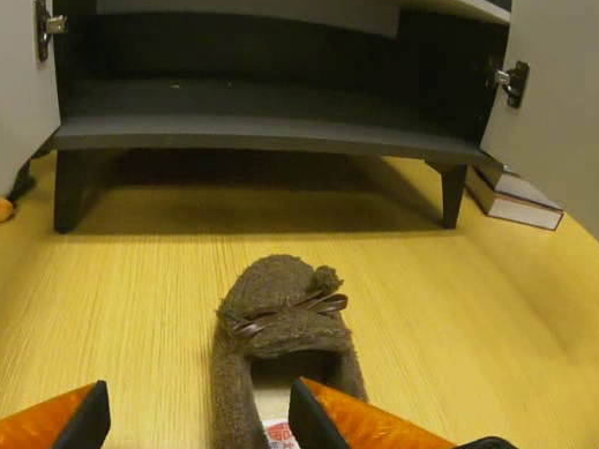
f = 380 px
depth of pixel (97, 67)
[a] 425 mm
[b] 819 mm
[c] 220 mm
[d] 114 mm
a

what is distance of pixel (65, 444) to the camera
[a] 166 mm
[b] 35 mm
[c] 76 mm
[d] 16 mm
c

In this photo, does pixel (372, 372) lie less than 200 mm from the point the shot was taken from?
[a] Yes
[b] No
b

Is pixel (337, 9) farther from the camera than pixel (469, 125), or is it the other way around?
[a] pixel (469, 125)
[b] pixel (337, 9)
b

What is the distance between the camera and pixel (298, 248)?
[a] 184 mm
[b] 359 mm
b

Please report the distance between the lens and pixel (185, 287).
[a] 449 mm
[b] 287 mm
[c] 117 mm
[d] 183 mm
b

